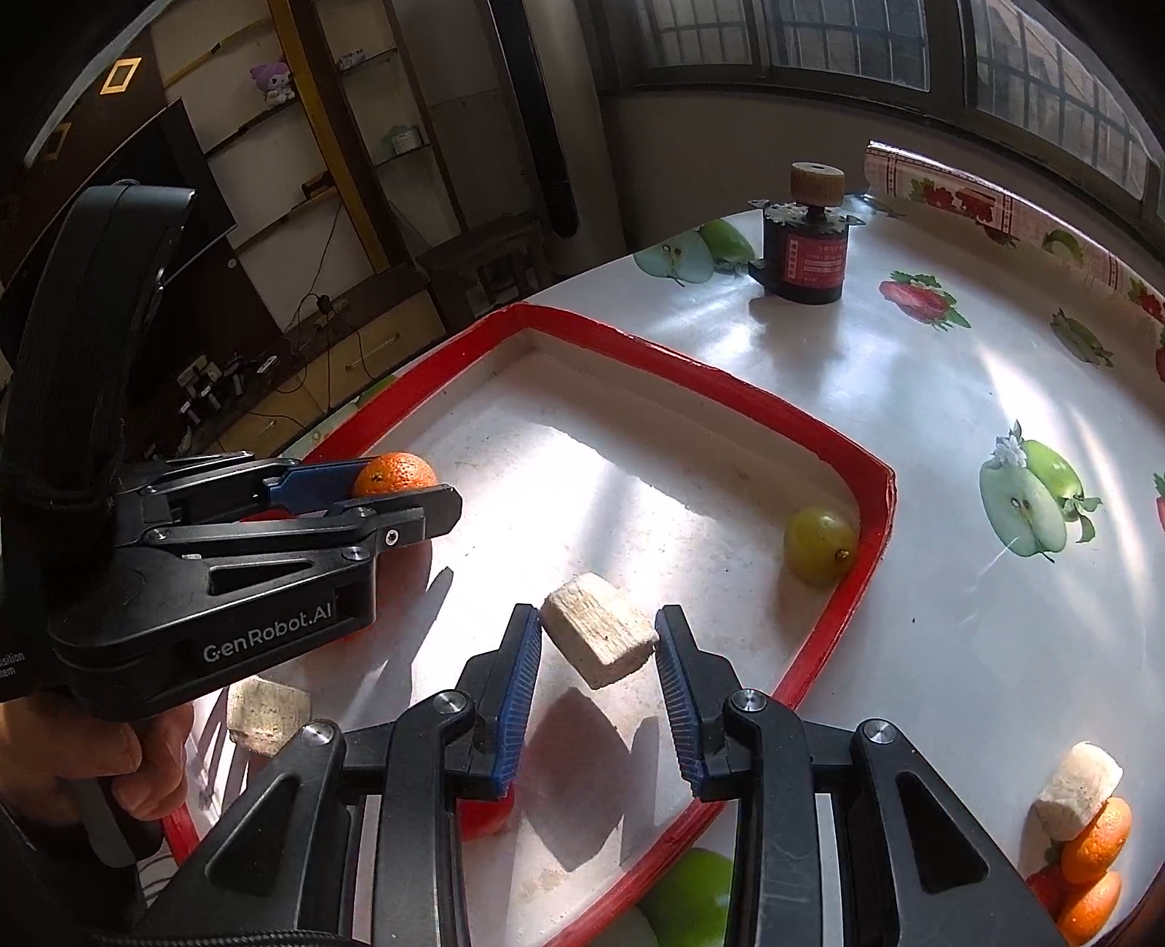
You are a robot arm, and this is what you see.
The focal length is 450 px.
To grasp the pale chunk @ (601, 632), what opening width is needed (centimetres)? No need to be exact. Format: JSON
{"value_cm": 3}
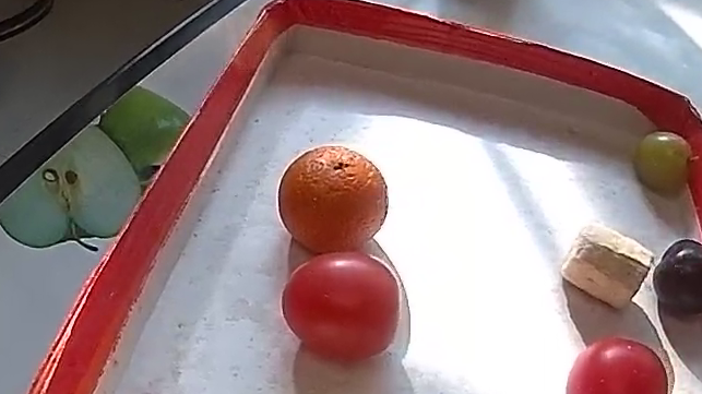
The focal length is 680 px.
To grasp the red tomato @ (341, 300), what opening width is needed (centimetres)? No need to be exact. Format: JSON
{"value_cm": 3}
